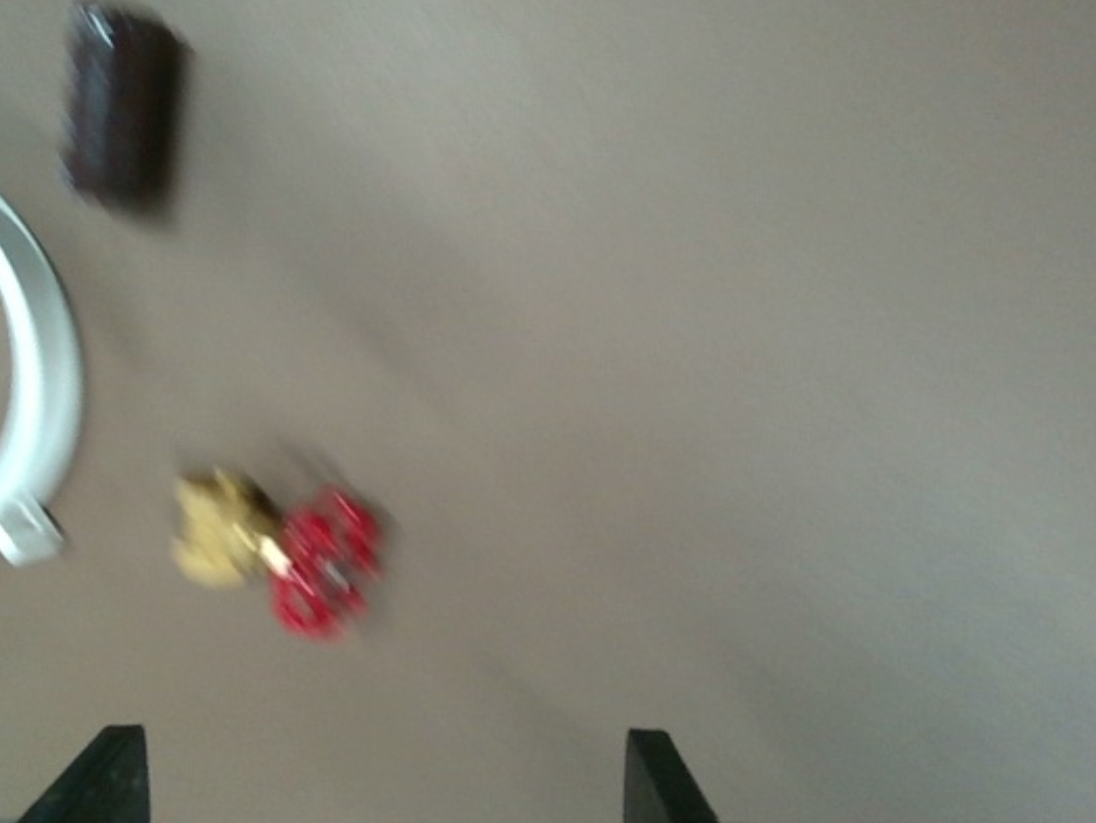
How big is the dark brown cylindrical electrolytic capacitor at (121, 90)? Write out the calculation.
Real size ≈ 6.1 cm
Opposite edges: (111, 205), (128, 12)
Size in the image = √((128 - 111)² + (205 - 12)²) = 194 px
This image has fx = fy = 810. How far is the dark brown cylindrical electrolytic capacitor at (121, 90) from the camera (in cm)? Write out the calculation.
Distance from the camera = focal length · real size / size in the image = 810 · 6.1 / 194 = 25.5 cm
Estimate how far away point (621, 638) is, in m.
0.298
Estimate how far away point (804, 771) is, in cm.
29.8
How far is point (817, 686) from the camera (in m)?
0.289
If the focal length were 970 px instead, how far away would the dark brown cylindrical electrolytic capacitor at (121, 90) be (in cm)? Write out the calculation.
Distance from the camera = focal length · real size / size in the image = 970 · 6.1 / 194 = 30.5 cm
